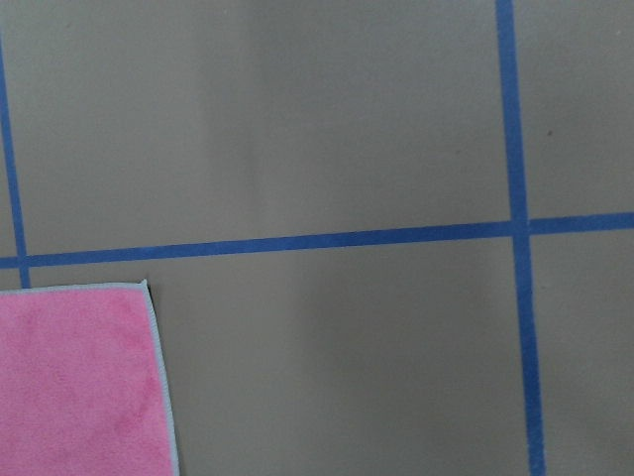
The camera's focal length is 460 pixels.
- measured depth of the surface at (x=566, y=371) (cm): 28.8
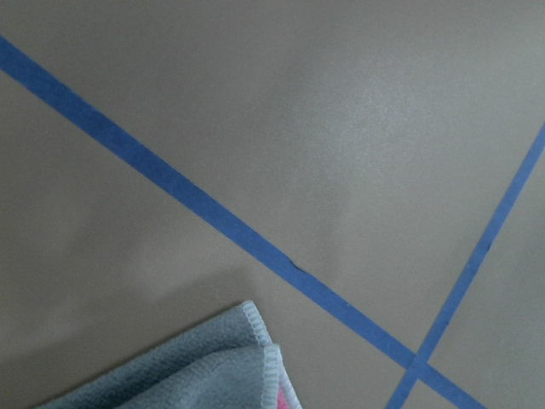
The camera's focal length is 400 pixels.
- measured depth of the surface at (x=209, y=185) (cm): 17.7
